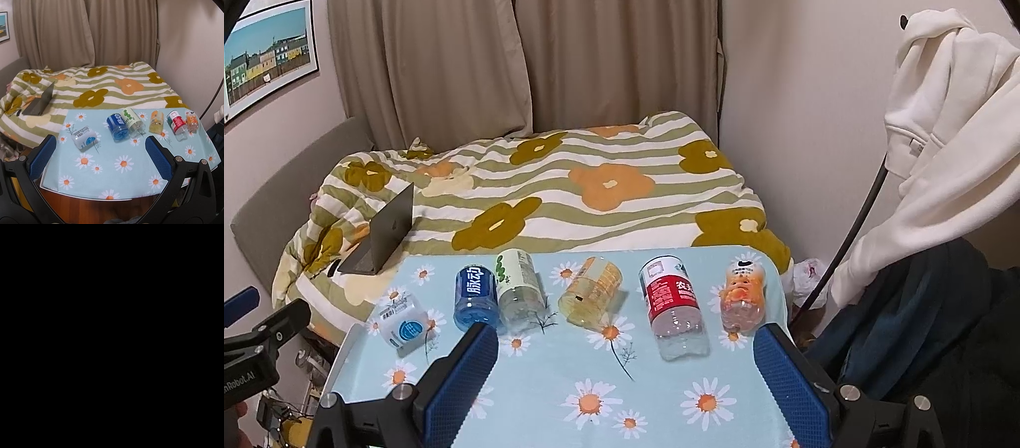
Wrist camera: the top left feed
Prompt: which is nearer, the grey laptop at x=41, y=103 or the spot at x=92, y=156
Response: the spot at x=92, y=156

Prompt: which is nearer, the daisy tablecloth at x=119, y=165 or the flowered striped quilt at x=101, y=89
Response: the daisy tablecloth

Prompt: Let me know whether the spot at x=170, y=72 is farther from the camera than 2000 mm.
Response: no

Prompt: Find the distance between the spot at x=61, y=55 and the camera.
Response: 128.0 cm

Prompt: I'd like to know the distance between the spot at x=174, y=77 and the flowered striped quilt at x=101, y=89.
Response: 88.0 cm

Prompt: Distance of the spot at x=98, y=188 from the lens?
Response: 26.1 cm

